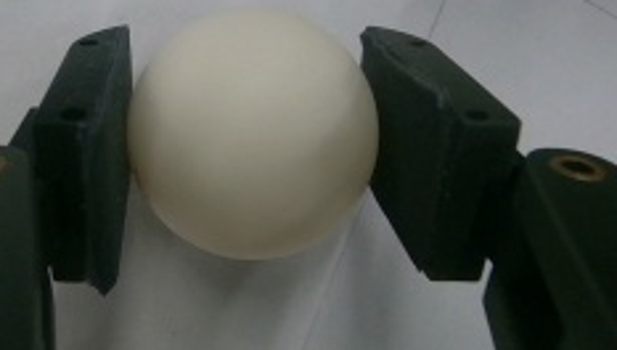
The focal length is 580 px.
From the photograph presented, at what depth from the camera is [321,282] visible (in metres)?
0.115

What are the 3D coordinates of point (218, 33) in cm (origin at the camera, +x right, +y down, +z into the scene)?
(-1.5, -2.3, 9.1)

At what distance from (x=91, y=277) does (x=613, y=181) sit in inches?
2.80

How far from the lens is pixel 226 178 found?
3.39 inches

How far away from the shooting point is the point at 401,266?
0.121 metres

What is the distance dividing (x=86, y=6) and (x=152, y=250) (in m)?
0.052

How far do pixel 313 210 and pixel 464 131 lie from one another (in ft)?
0.082

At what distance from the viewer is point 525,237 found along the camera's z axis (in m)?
0.082

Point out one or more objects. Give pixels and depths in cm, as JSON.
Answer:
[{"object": "white ball", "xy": [250, 131], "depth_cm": 8.6}]

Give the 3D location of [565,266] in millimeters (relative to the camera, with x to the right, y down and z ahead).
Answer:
(28, 10, 70)

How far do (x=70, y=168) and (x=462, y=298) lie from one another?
0.274ft

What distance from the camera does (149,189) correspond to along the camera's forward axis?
0.090 m

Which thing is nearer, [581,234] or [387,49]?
[581,234]

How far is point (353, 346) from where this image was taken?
114mm

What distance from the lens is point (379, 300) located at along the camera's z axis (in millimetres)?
118

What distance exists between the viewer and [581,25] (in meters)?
0.154

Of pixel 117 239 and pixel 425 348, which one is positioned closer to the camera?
pixel 117 239

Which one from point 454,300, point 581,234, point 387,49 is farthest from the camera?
point 454,300
